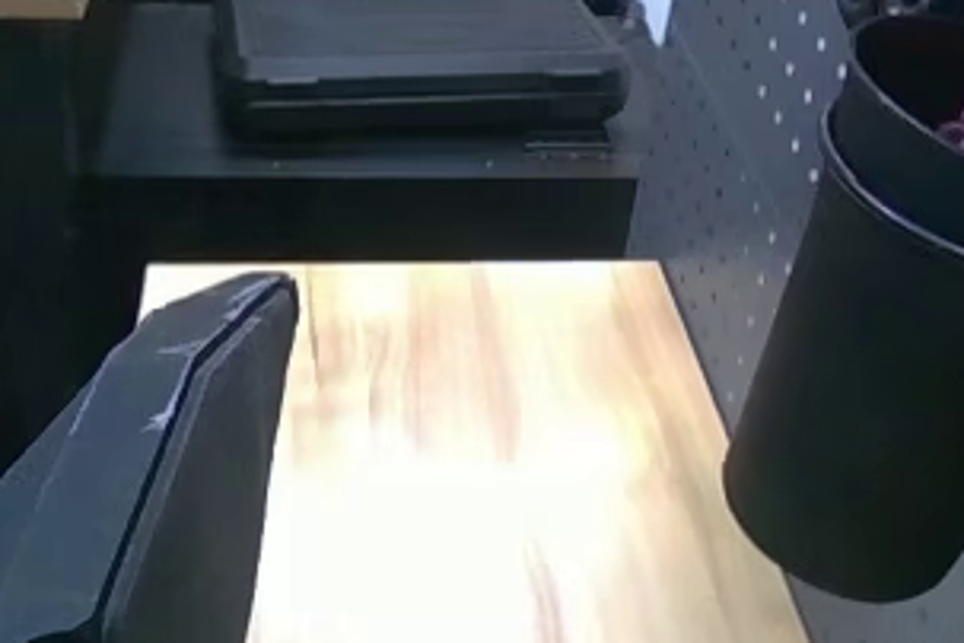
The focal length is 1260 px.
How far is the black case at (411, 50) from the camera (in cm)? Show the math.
Actual size: about 33.6 cm
Edge pixels: (217, 50), (618, 50)
Size in the image = 618 - 217 = 401 px
Depth = focal length * actual size / size in the image = 1260 * 33.6 / 401 = 105.6 cm
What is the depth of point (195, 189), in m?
0.97
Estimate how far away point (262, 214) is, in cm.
99.4
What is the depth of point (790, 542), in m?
0.29
